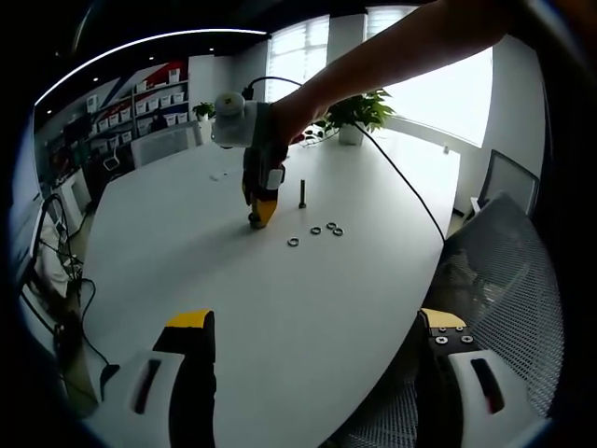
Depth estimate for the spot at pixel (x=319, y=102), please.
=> About 22.8 centimeters from the camera.
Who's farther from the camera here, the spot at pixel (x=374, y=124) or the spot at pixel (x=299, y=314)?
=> The spot at pixel (x=374, y=124), I'd say.
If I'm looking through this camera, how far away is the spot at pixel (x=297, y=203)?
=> Estimated at 42.5 centimeters.
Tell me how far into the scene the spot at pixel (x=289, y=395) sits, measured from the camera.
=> Close to 14.2 centimeters.
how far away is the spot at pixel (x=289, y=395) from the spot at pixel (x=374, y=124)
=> Around 108.9 centimeters.
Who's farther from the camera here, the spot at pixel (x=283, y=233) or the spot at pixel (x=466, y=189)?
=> The spot at pixel (x=466, y=189) is deeper.
